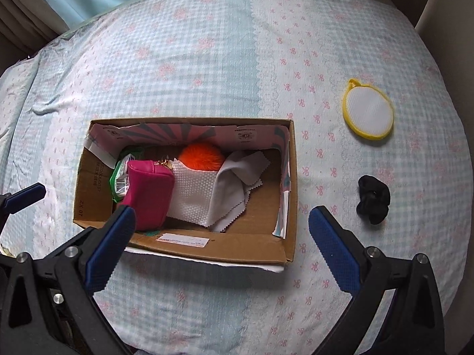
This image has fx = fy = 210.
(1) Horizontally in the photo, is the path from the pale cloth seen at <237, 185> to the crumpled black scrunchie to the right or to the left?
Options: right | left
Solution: right
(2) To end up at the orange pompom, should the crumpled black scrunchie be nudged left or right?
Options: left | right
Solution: left
